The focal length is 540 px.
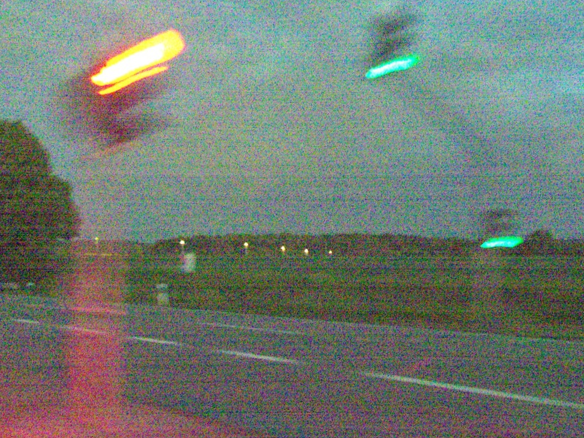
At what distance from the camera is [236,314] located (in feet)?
62.7

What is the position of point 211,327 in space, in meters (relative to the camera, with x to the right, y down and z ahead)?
(-2.11, 2.78, 14.07)

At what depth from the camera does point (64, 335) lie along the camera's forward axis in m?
11.6

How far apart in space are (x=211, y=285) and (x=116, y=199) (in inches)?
949

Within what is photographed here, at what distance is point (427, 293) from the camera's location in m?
20.4

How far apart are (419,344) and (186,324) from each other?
658 centimetres

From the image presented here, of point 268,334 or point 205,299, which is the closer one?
point 268,334

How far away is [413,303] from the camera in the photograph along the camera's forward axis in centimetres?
1803

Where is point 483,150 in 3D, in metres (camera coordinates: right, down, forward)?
(5.46, -1.87, 15.41)

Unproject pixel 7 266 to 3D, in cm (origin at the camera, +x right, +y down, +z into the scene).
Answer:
(-2257, 369, 4276)

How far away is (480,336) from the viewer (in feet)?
42.1

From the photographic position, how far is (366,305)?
67.3ft

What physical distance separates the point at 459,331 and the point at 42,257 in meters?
37.1

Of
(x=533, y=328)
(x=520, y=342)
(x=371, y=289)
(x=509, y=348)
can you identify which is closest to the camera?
(x=509, y=348)

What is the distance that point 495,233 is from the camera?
50.1 ft

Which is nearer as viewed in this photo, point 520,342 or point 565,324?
point 520,342

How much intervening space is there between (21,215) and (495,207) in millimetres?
36149

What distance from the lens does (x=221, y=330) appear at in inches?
521

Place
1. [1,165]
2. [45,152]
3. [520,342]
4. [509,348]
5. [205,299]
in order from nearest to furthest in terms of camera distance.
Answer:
1. [509,348]
2. [520,342]
3. [205,299]
4. [1,165]
5. [45,152]

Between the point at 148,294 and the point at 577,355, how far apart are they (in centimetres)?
2358

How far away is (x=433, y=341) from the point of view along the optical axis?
11.7 meters

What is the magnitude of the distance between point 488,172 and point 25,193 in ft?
117

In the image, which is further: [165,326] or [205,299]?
[205,299]
